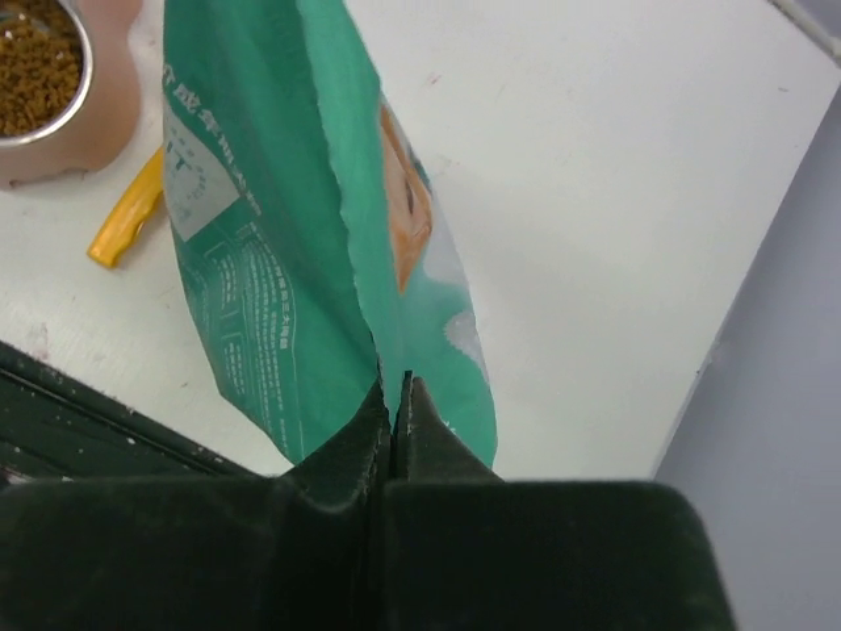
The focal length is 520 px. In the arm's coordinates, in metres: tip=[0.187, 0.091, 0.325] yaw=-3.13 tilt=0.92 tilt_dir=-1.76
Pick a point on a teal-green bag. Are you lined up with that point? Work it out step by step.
Teal-green bag: at (313, 288)
Spot straight below the gripper: (329, 351)
Gap right in the image ~ -0.024 m
Gap up in the image ~ 0.030 m
Image right, in the arm's axes = (cos(yaw), sin(yaw)) = (cos(-3.13), sin(-3.13)) = (-1.000, -0.012)
Image up, in the arm's axes = (-sin(yaw), cos(yaw)) = (0.012, -1.000)
Move = gap right * image right + gap up * image up = -0.024 * (-1.000, -0.012) + 0.030 * (0.012, -1.000) = (0.024, -0.030) m
Target = tip + move = (0.187, 0.091) + (0.024, -0.030) = (0.211, 0.061) m
Length of the move = sqrt(0.024**2 + (-0.030)**2) = 0.038 m
Lined up (within 0.02 m)? 0.038 >= 0.02, so no
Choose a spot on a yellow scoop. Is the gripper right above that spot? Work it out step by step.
Yellow scoop: at (136, 207)
Spot straight below the gripper: (329, 351)
Gap right in the image ~ -0.148 m
Gap up in the image ~ 0.116 m
Image right, in the arm's axes = (cos(yaw), sin(yaw)) = (cos(-3.13), sin(-3.13)) = (-1.000, -0.012)
Image up, in the arm's axes = (-sin(yaw), cos(yaw)) = (0.012, -1.000)
Move = gap right * image right + gap up * image up = -0.148 * (-1.000, -0.012) + 0.116 * (0.012, -1.000) = (0.149, -0.114) m
Target = tip + move = (0.187, 0.091) + (0.149, -0.114) = (0.336, -0.023) m
Length of the move = sqrt(0.149**2 + (-0.114)**2) = 0.188 m
Lined up (within 0.02 m)? 0.188 >= 0.02, so no
